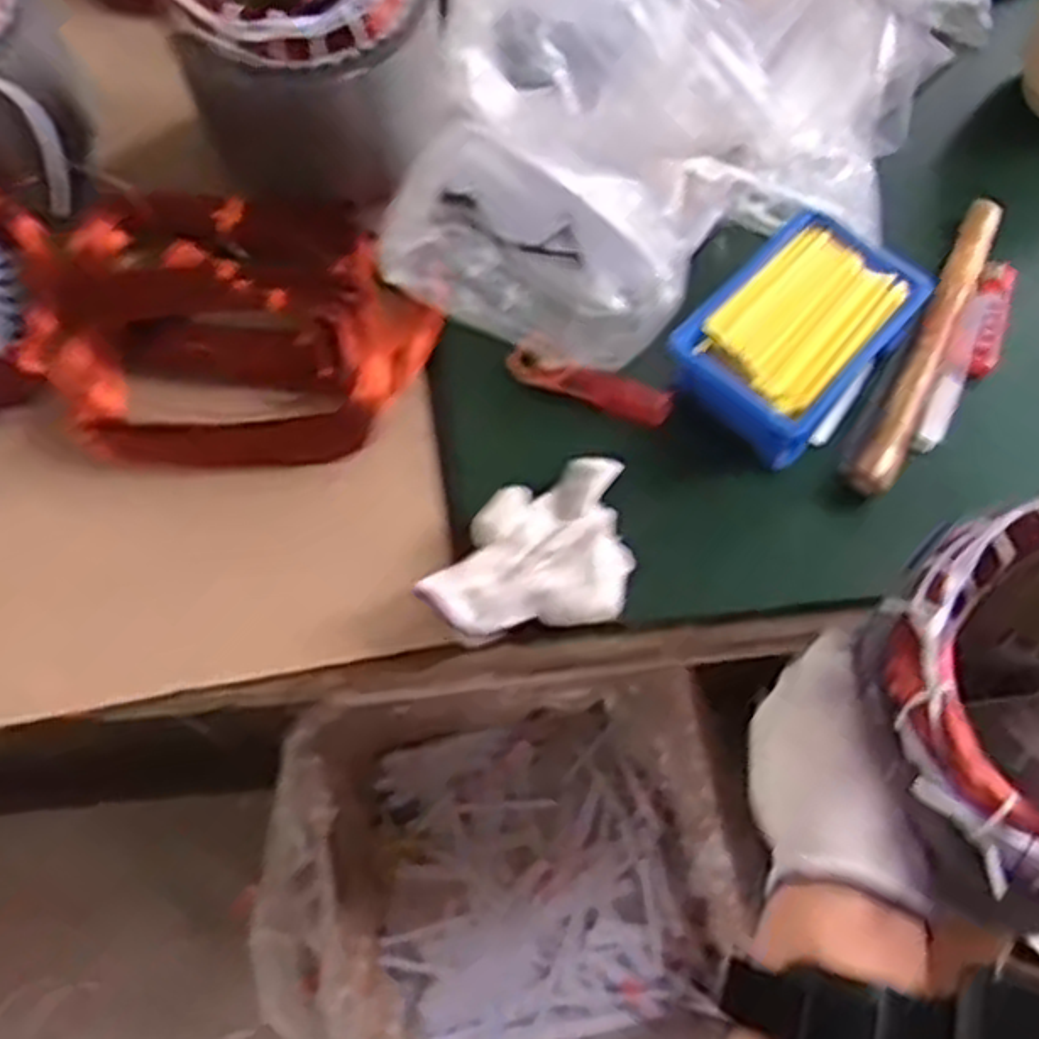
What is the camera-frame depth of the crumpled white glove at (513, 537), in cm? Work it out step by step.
Edges: (414, 589), (627, 589)
Real size parallel to the image plane ≈ 11.9 cm
Size in the image = 627 − 414 = 213 px
Focal length ≈ 1110 px
Distance from the camera = focal length × real size ÷ size in the image = 1110 × 11.9 ÷ 213 = 62.0 cm
